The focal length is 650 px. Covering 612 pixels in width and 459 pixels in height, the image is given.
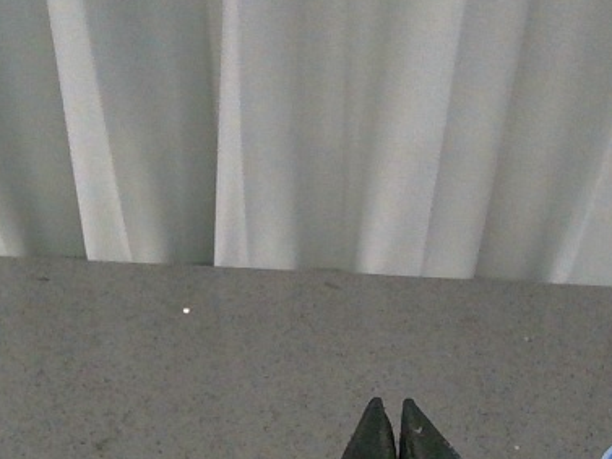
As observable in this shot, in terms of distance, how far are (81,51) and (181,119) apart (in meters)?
0.110

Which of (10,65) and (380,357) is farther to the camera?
(10,65)

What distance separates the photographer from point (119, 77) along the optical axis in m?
0.564

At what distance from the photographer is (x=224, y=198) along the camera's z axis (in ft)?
2.039

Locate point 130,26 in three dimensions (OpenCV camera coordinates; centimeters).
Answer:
(-14.5, -16.7, 55.5)

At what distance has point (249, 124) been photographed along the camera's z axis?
0.575 meters

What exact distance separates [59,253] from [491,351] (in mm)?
464

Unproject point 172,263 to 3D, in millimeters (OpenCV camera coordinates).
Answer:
(-141, 37, 692)

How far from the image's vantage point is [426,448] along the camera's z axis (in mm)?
83

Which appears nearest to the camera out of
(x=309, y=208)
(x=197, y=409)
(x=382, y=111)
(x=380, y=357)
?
(x=197, y=409)

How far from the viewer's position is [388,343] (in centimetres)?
55.6

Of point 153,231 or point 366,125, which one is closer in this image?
point 366,125

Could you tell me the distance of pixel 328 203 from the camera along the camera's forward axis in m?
0.649

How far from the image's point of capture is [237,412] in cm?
47.2

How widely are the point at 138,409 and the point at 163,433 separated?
33 millimetres

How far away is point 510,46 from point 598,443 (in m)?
0.322

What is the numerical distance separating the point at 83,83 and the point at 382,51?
254 millimetres

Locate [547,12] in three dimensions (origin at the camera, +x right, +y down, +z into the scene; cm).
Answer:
(20.0, -17.9, 54.3)

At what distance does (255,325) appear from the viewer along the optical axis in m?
0.576

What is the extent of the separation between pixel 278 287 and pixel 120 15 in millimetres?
277

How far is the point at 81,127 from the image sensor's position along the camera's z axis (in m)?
0.583

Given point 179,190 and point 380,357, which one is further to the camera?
point 179,190

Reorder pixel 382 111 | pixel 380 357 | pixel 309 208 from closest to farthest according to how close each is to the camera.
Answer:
pixel 380 357 → pixel 382 111 → pixel 309 208
